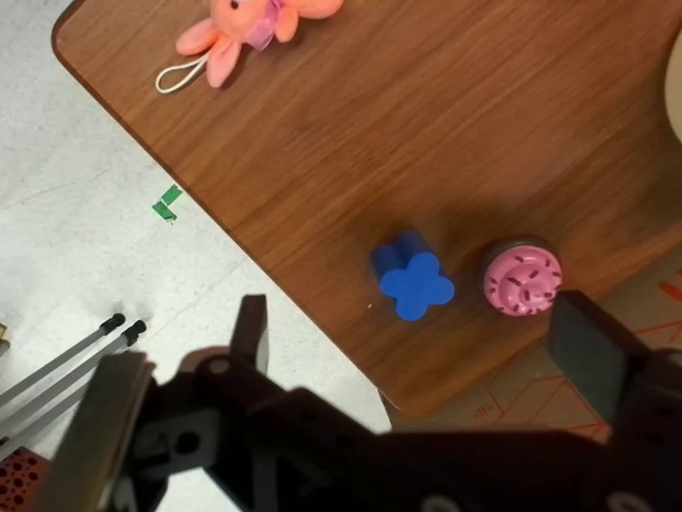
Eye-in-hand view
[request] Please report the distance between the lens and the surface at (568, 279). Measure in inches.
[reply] 13.5 inches
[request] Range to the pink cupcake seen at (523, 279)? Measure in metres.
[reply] 0.293 metres
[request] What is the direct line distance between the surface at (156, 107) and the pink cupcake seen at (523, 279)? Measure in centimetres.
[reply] 22.5 centimetres
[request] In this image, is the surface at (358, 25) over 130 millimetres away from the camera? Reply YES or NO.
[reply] YES
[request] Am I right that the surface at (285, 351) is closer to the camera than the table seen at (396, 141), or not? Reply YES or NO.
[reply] NO
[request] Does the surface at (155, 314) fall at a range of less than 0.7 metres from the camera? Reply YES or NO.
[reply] NO
